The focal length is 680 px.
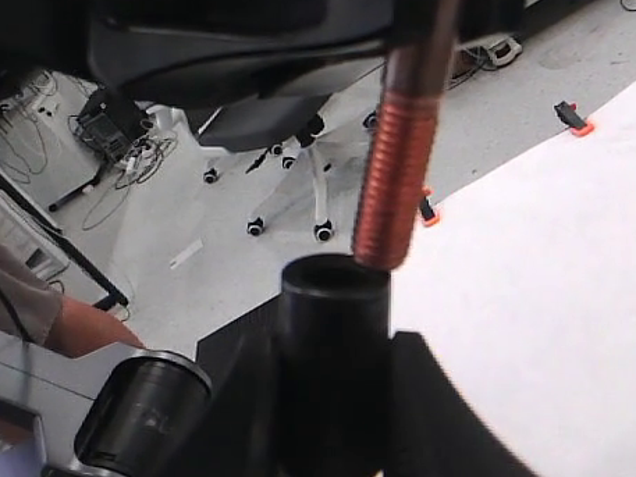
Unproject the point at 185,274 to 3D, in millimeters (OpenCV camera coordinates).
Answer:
(-492, 132, 2587)

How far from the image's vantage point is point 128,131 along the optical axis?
3936 millimetres

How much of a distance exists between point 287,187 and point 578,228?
2.018 metres

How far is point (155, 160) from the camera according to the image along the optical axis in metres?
3.751

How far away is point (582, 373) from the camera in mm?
470

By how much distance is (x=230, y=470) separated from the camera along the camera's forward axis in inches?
3.13

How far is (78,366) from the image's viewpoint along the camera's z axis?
48.9 cm

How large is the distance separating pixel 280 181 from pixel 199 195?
0.535 metres

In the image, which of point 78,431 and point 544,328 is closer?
point 78,431

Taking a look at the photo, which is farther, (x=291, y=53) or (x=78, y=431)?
(x=78, y=431)

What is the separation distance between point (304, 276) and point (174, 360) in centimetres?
38.9

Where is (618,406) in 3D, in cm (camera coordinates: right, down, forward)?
(18.7, 10.4, 43.9)

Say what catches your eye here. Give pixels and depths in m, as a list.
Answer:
- black sleeve (333,376): 0.104 m

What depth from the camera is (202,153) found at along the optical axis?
3.402 meters

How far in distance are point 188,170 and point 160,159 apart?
41.4 centimetres

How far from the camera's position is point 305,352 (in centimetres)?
10.4

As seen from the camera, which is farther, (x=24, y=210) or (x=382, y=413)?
(x=24, y=210)

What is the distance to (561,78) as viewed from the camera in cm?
207.3
